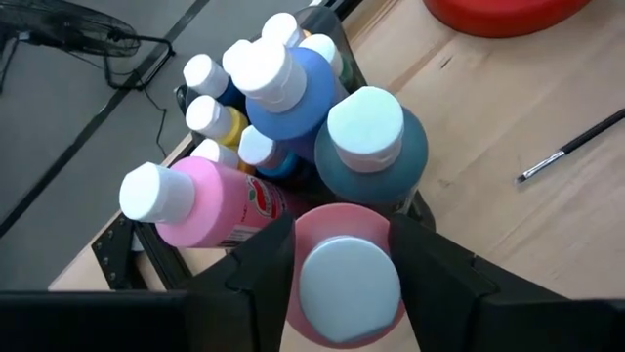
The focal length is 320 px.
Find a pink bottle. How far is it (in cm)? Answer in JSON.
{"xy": [209, 204], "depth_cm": 16.3}
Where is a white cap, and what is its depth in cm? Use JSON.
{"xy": [365, 117], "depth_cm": 11.8}
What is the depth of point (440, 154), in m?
0.26
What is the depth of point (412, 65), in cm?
28.1
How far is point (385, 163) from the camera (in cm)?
12.7
